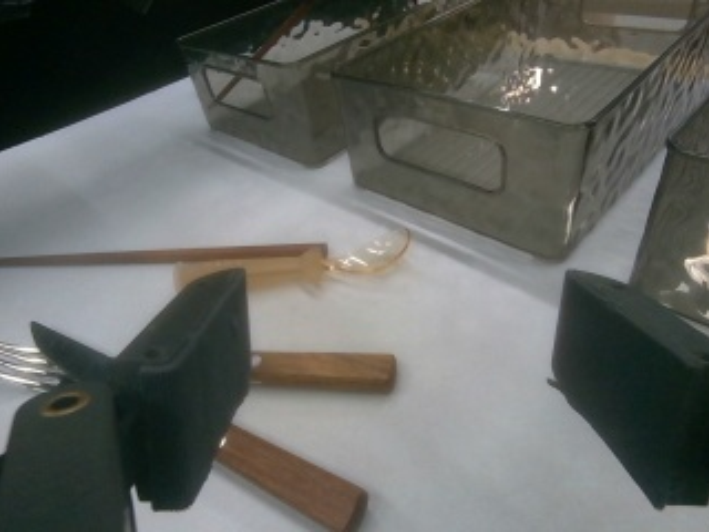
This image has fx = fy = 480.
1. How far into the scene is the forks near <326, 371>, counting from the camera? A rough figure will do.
~20 centimeters.
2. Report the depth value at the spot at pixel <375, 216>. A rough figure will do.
~30 centimeters.
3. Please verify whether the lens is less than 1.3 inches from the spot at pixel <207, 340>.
No.
